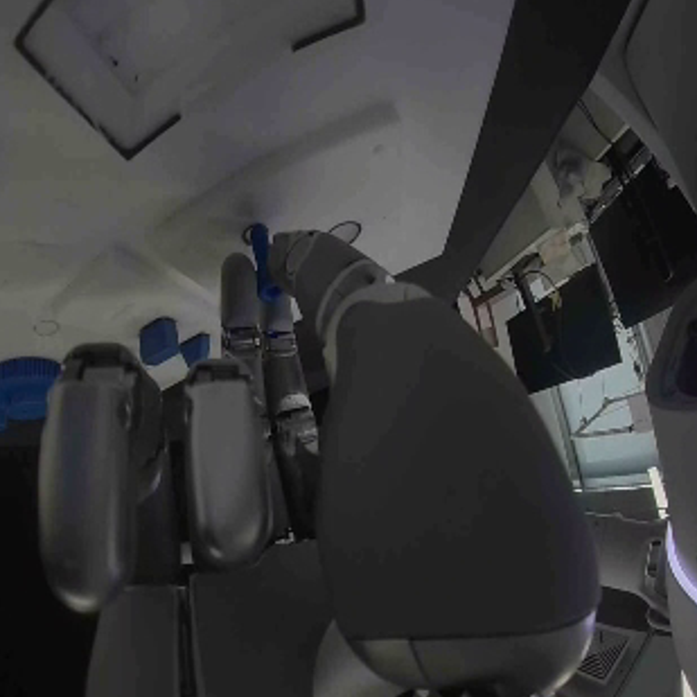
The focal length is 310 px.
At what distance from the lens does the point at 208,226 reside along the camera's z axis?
12.1 cm

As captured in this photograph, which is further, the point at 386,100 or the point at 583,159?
the point at 583,159

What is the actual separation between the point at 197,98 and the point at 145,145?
0.055 feet

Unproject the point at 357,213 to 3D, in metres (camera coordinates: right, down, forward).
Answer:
(0.005, -0.058, 0.156)

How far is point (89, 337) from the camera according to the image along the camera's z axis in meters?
0.140

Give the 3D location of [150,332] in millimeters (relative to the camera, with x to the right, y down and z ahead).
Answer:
(-118, -8, 158)

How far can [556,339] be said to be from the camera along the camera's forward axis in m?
1.275

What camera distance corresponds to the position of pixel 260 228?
133mm

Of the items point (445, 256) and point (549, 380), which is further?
point (549, 380)

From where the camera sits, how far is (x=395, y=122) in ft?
0.359

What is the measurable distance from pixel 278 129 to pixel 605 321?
1469mm

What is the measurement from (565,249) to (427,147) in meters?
1.332

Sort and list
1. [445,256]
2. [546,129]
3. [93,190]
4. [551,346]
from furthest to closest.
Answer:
[551,346] → [445,256] → [546,129] → [93,190]

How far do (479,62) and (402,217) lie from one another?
92 mm

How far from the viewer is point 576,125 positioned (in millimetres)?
701

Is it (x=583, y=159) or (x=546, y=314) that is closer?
(x=583, y=159)

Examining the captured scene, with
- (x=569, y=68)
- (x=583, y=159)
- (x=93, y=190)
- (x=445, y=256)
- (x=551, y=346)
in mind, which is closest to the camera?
(x=93, y=190)

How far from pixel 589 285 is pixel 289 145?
1.490m

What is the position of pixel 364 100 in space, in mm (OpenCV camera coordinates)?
(6, -74, 99)

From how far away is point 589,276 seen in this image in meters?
1.094

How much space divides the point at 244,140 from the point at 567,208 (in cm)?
138.3

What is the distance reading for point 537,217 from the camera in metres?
1.085

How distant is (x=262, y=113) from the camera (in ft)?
0.291
